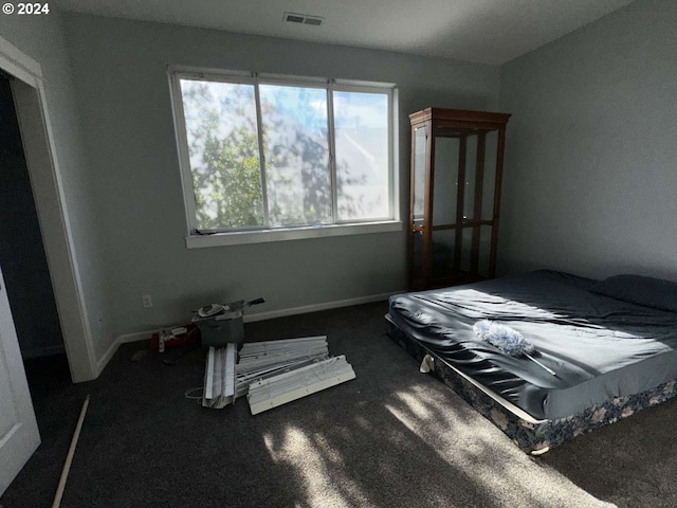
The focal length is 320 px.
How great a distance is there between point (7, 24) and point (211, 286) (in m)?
2.01

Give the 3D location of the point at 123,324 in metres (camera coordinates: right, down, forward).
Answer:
(-1.84, 0.60, 2.71)

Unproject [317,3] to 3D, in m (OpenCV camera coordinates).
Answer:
(-0.15, -1.80, 2.28)

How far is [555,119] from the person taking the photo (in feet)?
9.98

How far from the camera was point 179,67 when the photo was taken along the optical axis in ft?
8.41

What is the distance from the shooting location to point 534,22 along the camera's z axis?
2.66 m

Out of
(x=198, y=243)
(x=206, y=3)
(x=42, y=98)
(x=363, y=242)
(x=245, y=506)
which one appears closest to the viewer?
(x=245, y=506)

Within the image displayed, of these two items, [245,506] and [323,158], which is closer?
[245,506]

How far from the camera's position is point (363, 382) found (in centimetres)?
206

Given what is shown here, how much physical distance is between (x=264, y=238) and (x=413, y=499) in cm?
224

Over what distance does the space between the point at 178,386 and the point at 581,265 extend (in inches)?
139

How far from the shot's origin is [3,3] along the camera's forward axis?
1.62 m

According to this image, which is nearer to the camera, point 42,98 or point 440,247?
point 42,98

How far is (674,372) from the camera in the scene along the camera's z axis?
66.1 inches

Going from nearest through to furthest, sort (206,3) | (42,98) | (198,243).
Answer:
(42,98), (206,3), (198,243)

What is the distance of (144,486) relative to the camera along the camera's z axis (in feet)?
4.47

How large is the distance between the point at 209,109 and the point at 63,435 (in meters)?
2.47

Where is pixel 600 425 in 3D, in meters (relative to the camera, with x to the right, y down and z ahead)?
(1.31, 0.86, 1.59)

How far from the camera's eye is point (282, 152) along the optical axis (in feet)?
9.80

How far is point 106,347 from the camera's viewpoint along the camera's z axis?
2463 millimetres

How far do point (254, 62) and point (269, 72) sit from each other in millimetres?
137

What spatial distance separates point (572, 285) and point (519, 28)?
2.26m

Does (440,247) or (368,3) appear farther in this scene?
(440,247)
